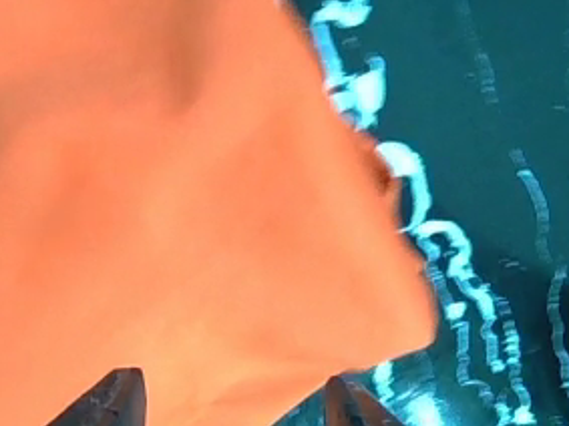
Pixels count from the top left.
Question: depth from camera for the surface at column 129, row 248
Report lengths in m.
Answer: 0.220 m

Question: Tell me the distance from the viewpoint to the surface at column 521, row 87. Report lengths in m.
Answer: 0.317 m

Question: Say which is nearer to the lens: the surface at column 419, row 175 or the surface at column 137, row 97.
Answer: the surface at column 137, row 97

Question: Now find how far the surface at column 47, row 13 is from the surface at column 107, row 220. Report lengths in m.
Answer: 0.056 m

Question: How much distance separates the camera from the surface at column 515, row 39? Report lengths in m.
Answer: 0.312 m

